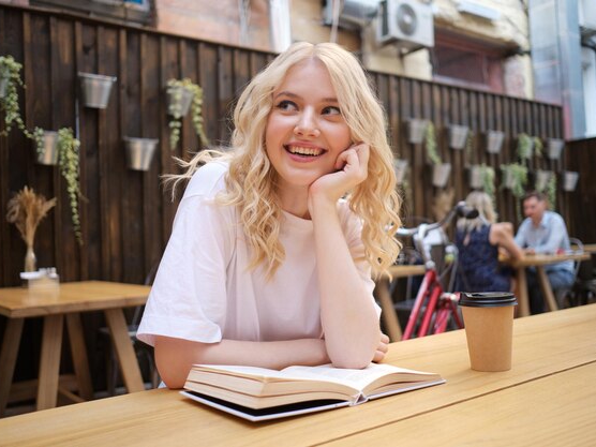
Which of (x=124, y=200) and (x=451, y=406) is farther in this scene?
(x=124, y=200)

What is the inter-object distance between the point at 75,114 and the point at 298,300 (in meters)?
3.27

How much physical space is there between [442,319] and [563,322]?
1.98m

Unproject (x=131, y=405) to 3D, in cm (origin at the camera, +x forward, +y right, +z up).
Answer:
(94, -27, -29)

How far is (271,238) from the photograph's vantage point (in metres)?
1.28

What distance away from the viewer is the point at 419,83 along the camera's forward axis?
6.24 m

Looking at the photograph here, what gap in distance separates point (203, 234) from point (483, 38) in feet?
24.1

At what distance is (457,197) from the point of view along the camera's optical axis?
6.42 meters

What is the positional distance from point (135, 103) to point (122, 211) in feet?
2.72

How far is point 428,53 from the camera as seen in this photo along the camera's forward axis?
716cm

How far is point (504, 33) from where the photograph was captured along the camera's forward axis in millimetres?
7778

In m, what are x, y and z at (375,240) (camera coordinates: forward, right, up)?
(1.43, 0.19, -0.04)

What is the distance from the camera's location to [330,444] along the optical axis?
720 mm

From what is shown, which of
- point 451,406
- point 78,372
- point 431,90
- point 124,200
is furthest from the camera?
point 431,90

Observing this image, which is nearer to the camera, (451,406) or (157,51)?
(451,406)

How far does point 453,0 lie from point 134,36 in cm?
451

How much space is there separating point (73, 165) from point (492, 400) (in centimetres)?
366

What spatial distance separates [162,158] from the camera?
450cm

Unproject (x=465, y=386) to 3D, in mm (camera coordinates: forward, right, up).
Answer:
(972, 282, -274)

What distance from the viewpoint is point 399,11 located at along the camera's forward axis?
641cm

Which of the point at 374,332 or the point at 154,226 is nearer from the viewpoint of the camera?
the point at 374,332

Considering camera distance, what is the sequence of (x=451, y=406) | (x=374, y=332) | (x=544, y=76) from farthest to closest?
(x=544, y=76), (x=374, y=332), (x=451, y=406)

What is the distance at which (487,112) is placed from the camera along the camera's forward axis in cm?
690
